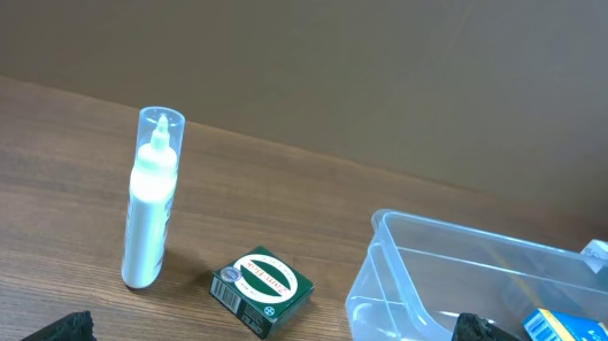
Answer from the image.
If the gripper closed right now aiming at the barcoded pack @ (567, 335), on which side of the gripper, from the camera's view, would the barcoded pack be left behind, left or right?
right
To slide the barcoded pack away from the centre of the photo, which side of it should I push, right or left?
left
